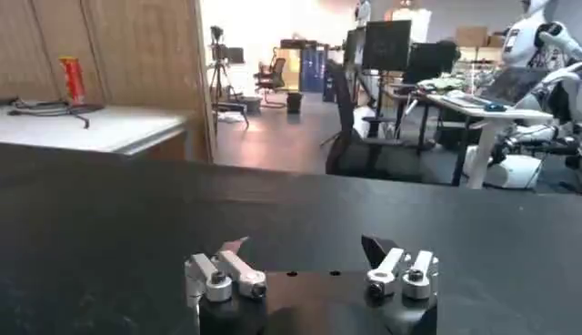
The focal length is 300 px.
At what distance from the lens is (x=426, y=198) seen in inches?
22.01

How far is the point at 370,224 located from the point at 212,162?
0.909 metres

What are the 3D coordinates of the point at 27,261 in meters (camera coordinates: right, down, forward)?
(-0.333, 0.110, 0.373)

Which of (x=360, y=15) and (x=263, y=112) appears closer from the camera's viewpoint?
(x=360, y=15)

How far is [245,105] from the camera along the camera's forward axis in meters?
5.502

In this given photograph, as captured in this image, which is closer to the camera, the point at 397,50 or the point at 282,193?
the point at 282,193

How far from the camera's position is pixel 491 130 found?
1489 mm

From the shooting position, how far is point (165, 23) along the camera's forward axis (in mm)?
1360

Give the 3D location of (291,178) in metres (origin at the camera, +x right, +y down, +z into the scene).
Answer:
(-0.006, 0.011, 0.625)

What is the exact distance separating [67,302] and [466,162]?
2909mm

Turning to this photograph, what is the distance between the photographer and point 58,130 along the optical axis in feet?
3.189

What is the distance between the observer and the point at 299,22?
250.72 inches

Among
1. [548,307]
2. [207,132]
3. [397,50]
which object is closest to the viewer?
[548,307]

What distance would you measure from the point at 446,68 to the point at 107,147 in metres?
3.635

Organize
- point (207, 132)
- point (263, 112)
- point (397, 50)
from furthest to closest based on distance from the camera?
point (263, 112)
point (397, 50)
point (207, 132)

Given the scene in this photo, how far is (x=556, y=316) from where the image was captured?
0.314 metres

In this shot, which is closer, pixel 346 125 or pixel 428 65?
pixel 346 125

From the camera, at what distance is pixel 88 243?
410mm

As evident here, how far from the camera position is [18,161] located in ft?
2.262

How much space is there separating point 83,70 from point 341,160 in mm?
1377

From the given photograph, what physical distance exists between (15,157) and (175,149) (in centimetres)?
61.0

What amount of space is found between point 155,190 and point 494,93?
1.818 meters

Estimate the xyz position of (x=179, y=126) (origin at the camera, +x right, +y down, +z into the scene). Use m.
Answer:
(-0.453, -0.183, 1.185)
